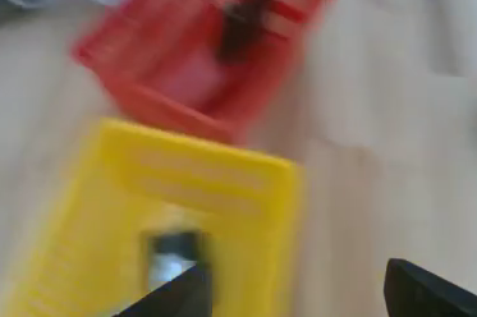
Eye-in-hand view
To slide the red basket @ <151, 55> to the horizontal centre of the photo, which way should it move, left or right?
right

Suppose a fan blew on the red basket @ <151, 55> from the side that faces away from the centre of the picture. Which way would it get pushed, right or left?
right

